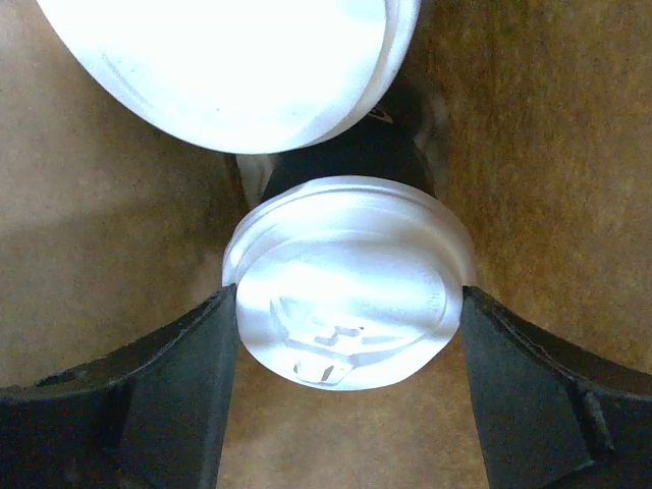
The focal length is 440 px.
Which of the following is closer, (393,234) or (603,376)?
(603,376)

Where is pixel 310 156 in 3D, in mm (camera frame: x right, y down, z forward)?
(-6, -34, 172)

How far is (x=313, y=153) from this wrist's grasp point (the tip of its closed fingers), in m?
0.060

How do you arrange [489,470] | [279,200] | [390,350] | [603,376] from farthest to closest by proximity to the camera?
[390,350], [279,200], [489,470], [603,376]

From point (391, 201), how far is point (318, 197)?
0.070ft

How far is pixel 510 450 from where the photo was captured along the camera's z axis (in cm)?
9.7

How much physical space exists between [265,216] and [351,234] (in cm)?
2.7

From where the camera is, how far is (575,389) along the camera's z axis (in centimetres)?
6.8

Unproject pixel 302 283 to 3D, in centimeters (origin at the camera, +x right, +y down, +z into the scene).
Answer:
(-0.7, 1.2, 14.0)

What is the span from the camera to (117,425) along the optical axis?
7.1 cm

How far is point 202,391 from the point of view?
10.7 centimetres

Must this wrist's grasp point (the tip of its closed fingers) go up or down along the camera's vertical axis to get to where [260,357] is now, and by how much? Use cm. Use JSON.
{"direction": "down", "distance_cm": 2.2}

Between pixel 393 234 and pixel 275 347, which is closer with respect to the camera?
pixel 393 234

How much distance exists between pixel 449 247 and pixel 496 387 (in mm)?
44

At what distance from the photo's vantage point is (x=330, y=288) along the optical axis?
0.141 m

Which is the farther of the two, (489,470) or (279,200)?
(279,200)

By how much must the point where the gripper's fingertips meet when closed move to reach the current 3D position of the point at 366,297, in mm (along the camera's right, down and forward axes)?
(4, 0, -6)

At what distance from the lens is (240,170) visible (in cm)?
25.8

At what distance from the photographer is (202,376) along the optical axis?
10.7 cm

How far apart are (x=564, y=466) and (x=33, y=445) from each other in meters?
0.078

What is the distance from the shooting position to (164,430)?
0.288 ft

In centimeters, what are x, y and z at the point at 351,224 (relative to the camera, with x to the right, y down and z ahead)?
(0.8, -0.6, 12.9)

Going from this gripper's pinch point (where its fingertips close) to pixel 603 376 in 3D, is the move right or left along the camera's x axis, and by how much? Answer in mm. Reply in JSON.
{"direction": "right", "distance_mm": 38}

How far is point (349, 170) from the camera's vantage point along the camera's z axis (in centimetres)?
15.3

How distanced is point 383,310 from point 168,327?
6.9 cm

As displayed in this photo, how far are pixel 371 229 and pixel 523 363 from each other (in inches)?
2.23

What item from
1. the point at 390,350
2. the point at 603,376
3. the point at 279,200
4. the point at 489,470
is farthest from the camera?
the point at 390,350
